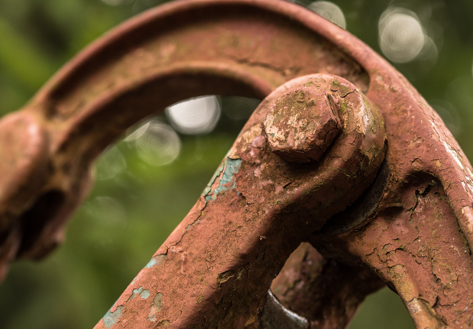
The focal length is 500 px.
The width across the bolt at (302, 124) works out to 0.02 m.
